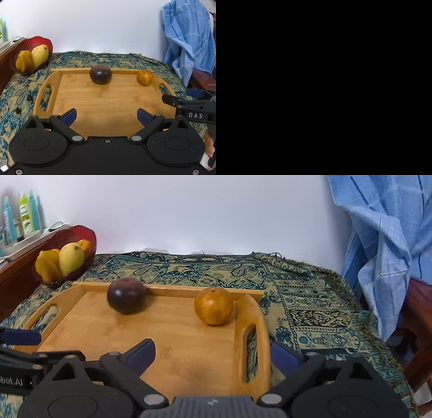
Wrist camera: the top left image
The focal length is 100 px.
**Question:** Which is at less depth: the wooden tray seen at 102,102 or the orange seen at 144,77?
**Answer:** The wooden tray.

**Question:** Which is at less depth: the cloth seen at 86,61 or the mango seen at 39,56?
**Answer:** The mango.

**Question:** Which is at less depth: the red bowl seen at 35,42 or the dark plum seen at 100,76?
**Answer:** The dark plum.

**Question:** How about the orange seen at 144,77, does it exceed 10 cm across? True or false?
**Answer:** False.

